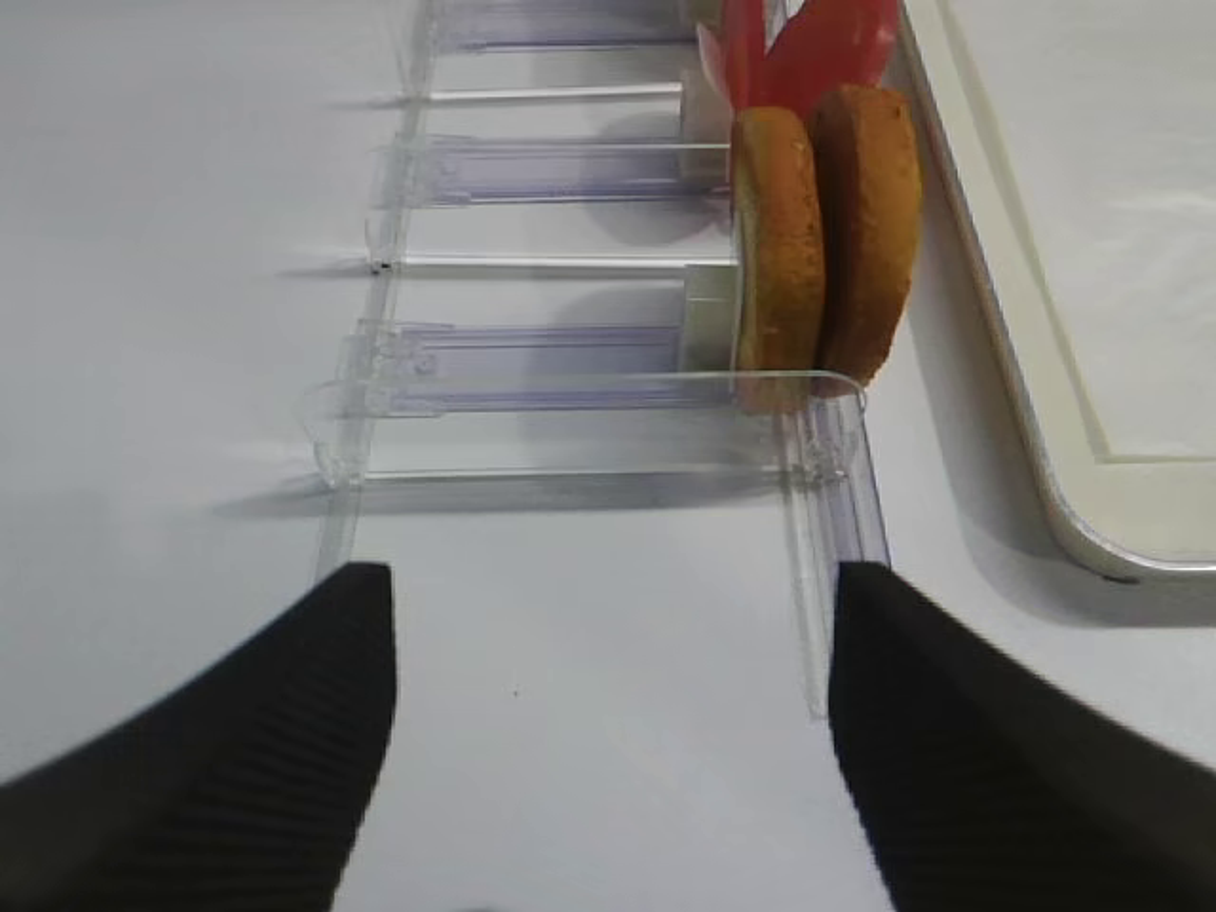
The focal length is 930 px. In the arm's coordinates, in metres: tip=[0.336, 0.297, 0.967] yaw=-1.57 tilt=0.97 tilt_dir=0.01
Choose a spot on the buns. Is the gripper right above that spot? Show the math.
Buns: at (812, 240)
Going straight down, the gripper lands at: (615, 848)
Offset right in the image ≈ 0.056 m
Offset up in the image ≈ 0.142 m
Image right, in the arm's axes = (cos(yaw), sin(yaw)) = (cos(-1.57), sin(-1.57)) = (0.001, -1.000)
Image up, in the arm's axes = (-sin(yaw), cos(yaw)) = (1.000, 0.001)
Move = offset right · image right + offset up · image up = 0.056 · (0.001, -1.000) + 0.142 · (1.000, 0.001) = (0.142, -0.056) m
Target = tip + move = (0.336, 0.297) + (0.142, -0.056) = (0.478, 0.241) m
Length of the move = √(0.142² + (-0.056)²) = 0.153 m
Lined up (within 0.02 m)? 0.153 ≥ 0.02, so no
